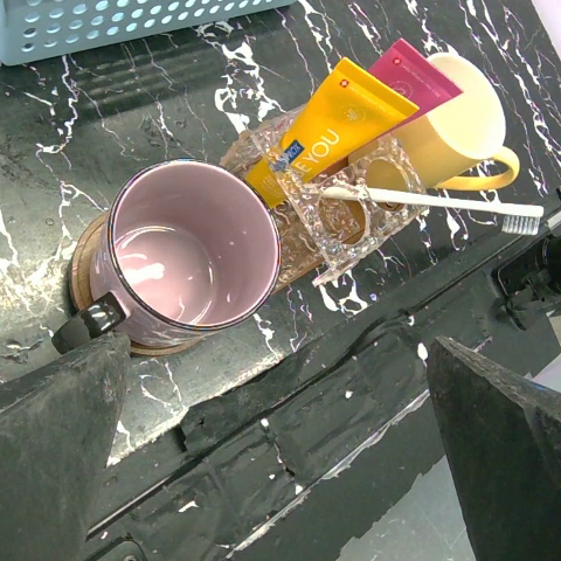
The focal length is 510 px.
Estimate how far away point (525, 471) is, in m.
0.09
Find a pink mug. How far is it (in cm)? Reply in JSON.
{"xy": [185, 268], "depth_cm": 32.3}
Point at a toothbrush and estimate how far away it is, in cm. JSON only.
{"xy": [521, 215], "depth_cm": 30.2}
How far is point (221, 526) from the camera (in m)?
0.34
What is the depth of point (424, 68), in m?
0.26
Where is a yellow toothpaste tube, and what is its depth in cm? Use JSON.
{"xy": [353, 110], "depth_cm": 25.3}
